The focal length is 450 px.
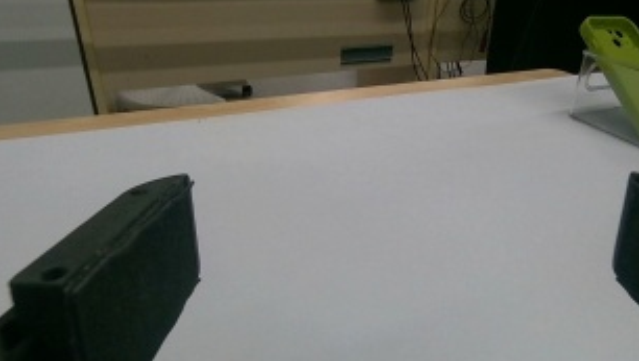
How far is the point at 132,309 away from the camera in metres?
0.073

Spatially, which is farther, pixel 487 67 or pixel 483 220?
pixel 487 67

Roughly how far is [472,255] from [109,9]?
4.400 feet

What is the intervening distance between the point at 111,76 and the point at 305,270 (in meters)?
1.335

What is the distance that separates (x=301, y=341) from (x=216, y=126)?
27.5 cm

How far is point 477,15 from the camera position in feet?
5.665

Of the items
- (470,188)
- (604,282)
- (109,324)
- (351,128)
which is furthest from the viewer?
(351,128)

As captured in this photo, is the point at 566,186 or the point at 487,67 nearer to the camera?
the point at 566,186

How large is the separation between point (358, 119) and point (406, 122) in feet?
0.163

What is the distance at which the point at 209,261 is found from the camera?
26.7cm

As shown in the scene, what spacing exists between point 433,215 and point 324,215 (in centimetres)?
7.5

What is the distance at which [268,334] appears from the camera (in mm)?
220

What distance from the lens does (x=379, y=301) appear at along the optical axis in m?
0.239

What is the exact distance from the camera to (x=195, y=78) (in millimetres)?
1483

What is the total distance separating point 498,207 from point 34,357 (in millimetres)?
307

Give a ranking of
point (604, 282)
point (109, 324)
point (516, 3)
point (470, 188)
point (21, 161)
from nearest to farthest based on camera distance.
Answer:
point (109, 324)
point (604, 282)
point (470, 188)
point (21, 161)
point (516, 3)

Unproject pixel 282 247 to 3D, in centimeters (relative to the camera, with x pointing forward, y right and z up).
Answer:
(28.0, -2.2, -4.0)

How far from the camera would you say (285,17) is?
1.481 meters

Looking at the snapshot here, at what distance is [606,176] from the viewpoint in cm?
36.0

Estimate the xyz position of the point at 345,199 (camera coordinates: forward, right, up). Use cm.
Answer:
(32.8, 1.9, -1.3)

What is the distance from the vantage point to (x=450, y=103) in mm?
512

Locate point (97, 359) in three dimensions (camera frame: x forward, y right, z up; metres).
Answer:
(0.064, -0.030, -0.024)

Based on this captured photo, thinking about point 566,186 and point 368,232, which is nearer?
point 368,232
